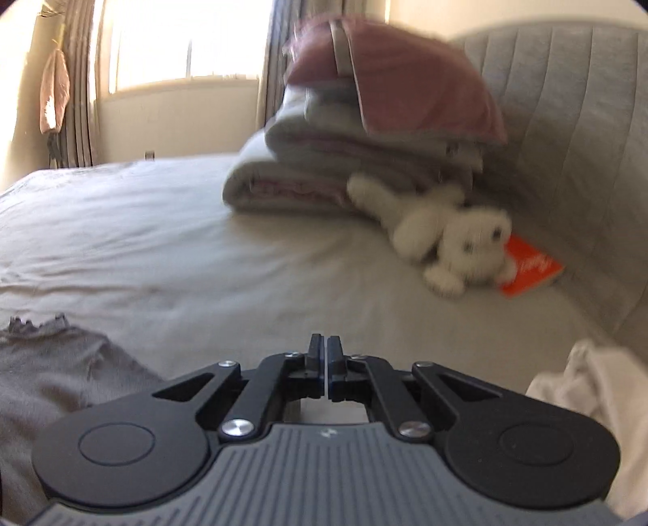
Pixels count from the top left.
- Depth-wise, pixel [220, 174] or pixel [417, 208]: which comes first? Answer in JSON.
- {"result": "pixel [417, 208]"}
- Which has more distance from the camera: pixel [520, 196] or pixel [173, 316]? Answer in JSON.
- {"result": "pixel [520, 196]"}
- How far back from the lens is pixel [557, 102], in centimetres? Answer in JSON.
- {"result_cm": 45.9}
